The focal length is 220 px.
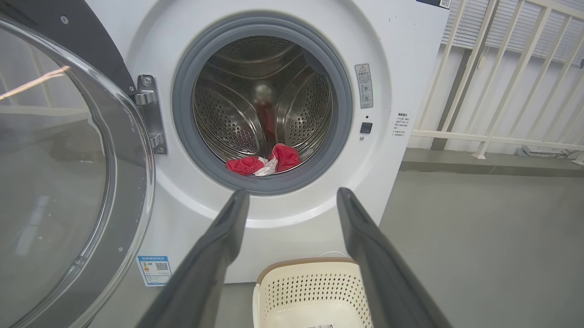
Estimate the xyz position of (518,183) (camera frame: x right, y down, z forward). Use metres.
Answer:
(1.584, 0.039, 1.488)

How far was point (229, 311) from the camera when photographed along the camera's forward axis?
567mm

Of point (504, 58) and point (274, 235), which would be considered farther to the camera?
point (504, 58)

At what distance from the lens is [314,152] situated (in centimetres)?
53.9

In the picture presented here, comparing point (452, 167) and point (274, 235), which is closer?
point (274, 235)

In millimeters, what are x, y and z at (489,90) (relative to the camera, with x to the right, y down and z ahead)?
(1342, -599, 1454)

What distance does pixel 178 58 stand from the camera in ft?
1.181

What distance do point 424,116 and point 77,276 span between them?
175.8cm

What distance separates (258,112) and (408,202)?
894 mm

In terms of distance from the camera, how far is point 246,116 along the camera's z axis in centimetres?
78.1

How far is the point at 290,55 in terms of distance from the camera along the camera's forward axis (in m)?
0.683

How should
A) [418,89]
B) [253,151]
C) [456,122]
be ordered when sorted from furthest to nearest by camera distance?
[456,122] > [253,151] > [418,89]

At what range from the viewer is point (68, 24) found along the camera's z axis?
216mm

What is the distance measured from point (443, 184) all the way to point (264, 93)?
4.181 ft

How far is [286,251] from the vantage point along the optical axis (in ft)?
1.894

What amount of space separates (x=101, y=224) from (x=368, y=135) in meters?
0.485

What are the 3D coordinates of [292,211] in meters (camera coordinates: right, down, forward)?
(-0.001, 0.083, 0.538)

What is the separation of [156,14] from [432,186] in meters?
1.512

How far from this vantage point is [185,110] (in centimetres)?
40.0

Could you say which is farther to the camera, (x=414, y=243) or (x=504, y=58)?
(x=504, y=58)

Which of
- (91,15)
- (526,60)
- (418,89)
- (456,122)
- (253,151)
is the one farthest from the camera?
(456,122)

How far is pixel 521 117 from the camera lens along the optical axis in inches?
59.36

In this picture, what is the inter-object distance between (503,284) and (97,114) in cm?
114.4
